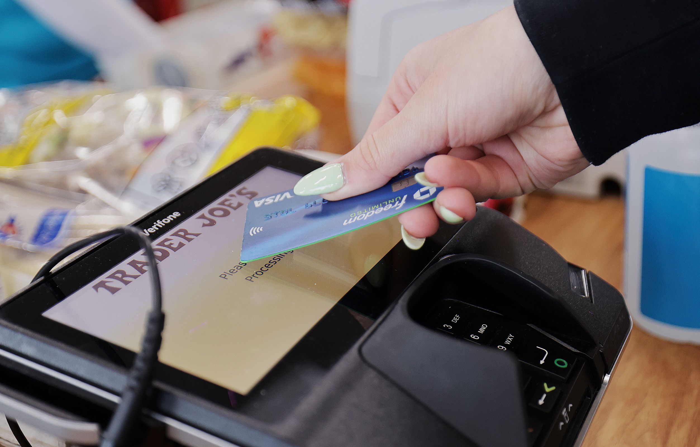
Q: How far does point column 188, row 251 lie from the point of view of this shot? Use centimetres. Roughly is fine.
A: 31 cm
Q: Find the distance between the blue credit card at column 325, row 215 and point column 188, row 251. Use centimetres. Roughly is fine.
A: 6 cm
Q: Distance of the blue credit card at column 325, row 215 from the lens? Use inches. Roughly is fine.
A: 12 in
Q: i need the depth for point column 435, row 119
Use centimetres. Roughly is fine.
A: 32 cm
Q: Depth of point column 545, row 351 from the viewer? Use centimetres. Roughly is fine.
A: 29 cm
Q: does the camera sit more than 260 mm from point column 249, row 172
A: yep
